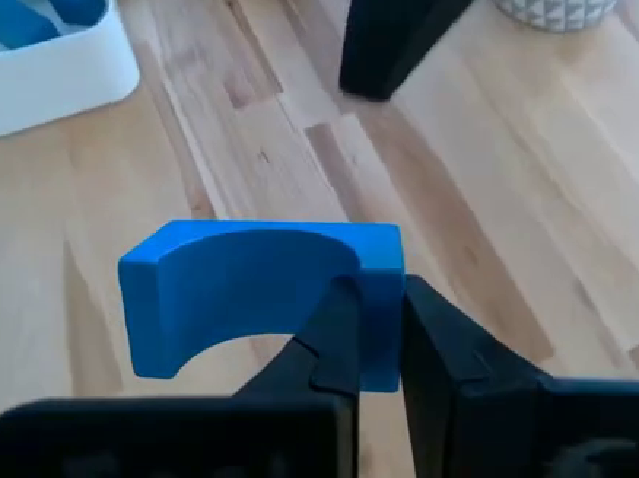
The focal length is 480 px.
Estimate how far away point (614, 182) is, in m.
0.367
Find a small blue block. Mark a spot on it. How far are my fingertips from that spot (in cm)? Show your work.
Where the fingertips would meet: pixel (373, 298), depth ~ 10.9 cm
Small blue block: pixel (9, 19), depth ~ 36.9 cm
Forward = object depth - fingertip depth = 36.9 - 10.9 = 26.0 cm
Right of the fingertips ~ -26.1 cm
Down from the fingertips ~ -17.5 cm
Straight-line distance = sqrt(forward**2 + right**2 + down**2) = sqrt(26.0**2 + (-26.1)**2 + (-17.5)**2) = 40.8 cm
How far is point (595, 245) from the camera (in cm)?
34.8
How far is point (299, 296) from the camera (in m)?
0.125
